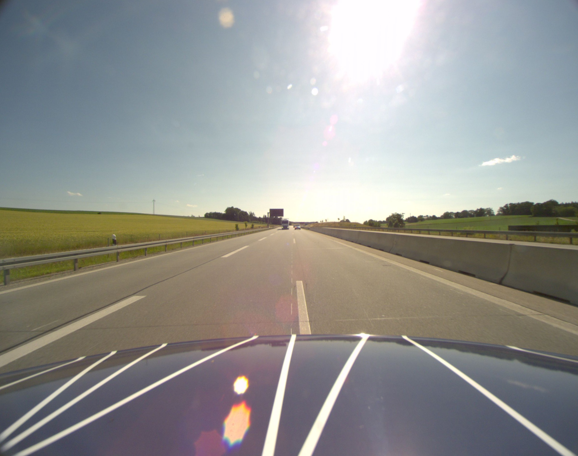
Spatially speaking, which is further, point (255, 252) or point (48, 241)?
point (48, 241)

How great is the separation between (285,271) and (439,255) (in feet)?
18.0

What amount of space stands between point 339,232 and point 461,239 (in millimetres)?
11113

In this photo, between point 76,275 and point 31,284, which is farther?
point 76,275

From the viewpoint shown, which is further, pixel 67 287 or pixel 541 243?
pixel 541 243

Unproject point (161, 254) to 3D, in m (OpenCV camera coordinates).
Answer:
(-8.25, 1.69, 14.16)

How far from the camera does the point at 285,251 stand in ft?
43.5

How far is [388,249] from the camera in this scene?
11.4 metres

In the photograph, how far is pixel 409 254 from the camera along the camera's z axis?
939 centimetres

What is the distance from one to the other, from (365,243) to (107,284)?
1399 centimetres

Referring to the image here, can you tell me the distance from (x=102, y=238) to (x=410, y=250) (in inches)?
1391

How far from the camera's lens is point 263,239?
80.1 feet

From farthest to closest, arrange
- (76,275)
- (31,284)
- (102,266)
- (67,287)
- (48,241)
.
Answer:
(48,241) → (102,266) → (76,275) → (31,284) → (67,287)

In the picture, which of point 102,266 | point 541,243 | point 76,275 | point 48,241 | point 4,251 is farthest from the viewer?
point 48,241

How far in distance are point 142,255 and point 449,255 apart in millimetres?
16506

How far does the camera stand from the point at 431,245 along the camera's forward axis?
8022 millimetres

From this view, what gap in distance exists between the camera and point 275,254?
12231 millimetres

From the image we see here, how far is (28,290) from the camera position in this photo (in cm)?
636

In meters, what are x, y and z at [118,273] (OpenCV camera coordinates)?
(-6.41, 1.73, 8.28)

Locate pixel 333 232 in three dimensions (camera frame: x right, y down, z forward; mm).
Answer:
(5839, 616, 27982)

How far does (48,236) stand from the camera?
24.5 metres

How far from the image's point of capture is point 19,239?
21.6 metres

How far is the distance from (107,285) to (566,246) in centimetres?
2296
